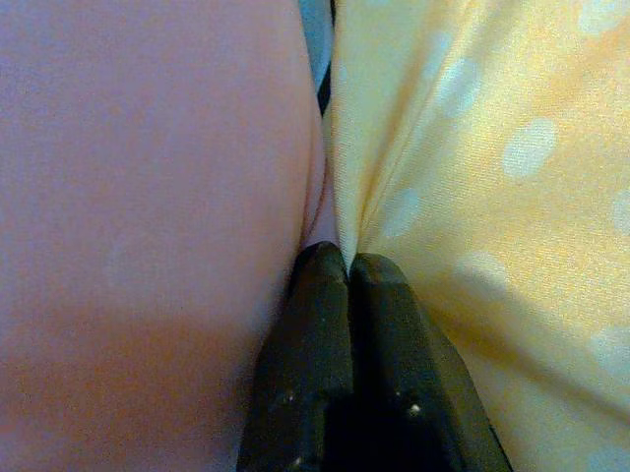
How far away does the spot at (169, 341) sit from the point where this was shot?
0.07 m
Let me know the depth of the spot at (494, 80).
0.10 m
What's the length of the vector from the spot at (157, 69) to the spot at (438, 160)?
0.06 m
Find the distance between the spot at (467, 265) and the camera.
0.09 m
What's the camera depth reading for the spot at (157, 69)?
0.07 m
